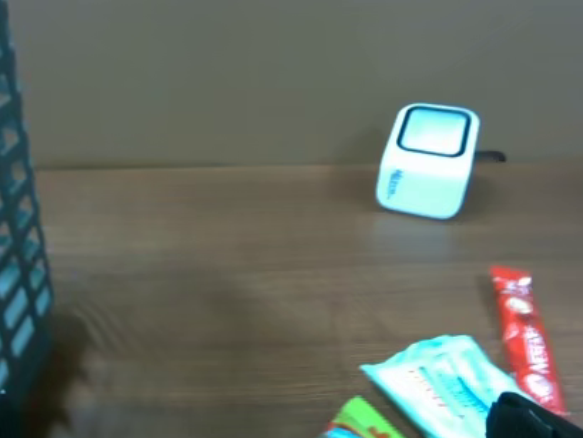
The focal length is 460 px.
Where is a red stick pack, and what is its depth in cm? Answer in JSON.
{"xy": [526, 345], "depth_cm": 33.1}
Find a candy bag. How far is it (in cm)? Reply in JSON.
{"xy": [441, 381], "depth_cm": 28.4}
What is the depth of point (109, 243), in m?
0.467
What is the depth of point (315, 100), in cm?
57.8
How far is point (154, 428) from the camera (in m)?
0.290
